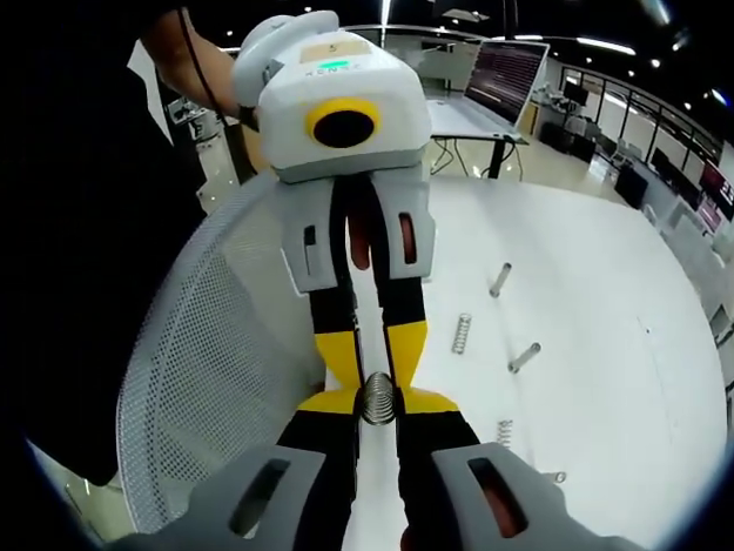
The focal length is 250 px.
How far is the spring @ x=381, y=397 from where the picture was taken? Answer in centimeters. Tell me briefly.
The spring @ x=381, y=397 lies at roughly 11.0 cm from the camera.
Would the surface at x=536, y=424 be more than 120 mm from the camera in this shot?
yes
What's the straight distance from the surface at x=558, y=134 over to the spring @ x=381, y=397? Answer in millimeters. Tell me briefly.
Straight-line distance, the surface at x=558, y=134 to the spring @ x=381, y=397: 5335 mm.
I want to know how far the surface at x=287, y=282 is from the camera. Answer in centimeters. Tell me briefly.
The range from the camera to the surface at x=287, y=282 is 29.6 cm.
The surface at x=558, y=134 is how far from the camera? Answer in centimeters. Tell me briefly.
The camera is separated from the surface at x=558, y=134 by 303.4 cm.
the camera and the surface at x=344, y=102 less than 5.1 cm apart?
no
